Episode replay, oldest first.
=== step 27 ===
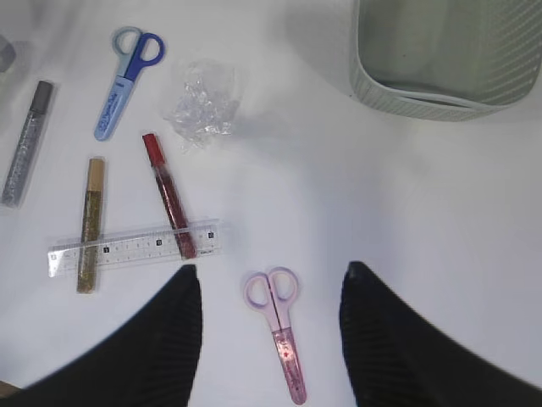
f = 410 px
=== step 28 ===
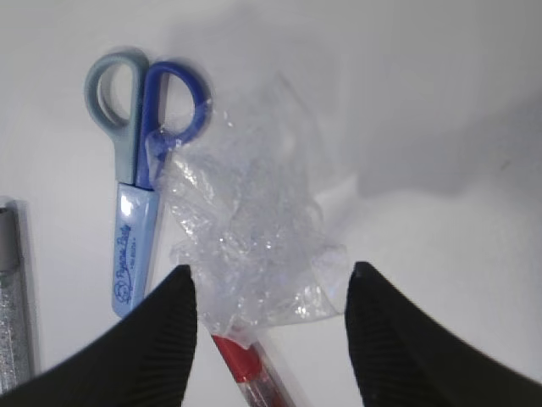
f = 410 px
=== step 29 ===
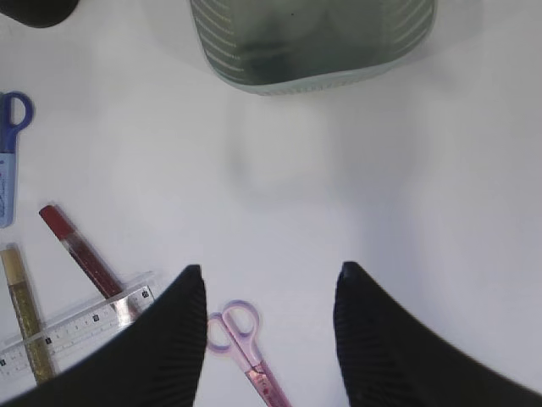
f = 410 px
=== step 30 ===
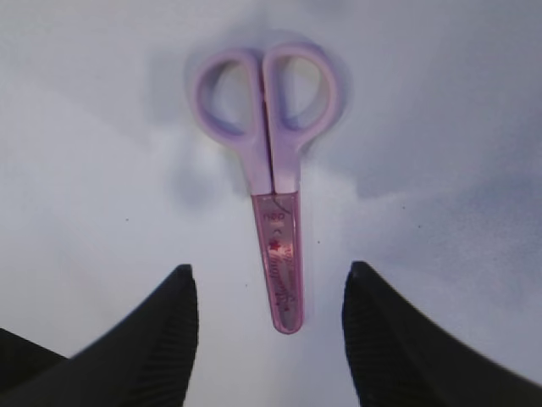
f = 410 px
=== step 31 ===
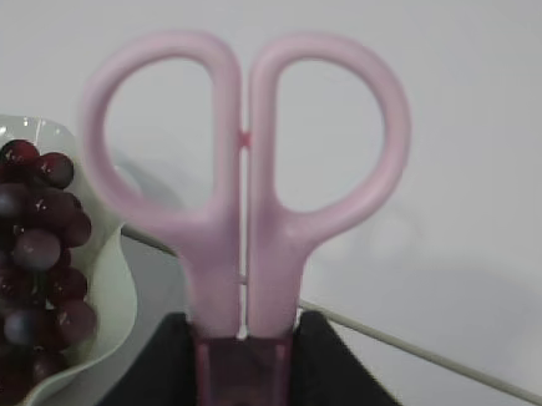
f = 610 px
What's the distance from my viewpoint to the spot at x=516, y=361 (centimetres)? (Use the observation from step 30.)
19

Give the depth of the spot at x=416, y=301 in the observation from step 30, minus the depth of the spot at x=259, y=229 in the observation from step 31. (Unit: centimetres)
8

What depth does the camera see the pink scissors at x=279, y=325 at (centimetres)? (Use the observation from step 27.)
39

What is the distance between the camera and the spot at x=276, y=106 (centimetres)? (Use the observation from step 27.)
43

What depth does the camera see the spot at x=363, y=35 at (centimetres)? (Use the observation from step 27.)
43

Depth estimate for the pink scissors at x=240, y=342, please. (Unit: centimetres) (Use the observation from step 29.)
36

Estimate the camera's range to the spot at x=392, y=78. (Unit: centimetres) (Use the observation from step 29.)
34

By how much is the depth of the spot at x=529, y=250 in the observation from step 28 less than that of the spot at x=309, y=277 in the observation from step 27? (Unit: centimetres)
25

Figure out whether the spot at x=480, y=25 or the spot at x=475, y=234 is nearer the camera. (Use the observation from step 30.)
spot at x=480, y=25

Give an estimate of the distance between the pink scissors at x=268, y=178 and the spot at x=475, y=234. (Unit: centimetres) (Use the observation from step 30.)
9

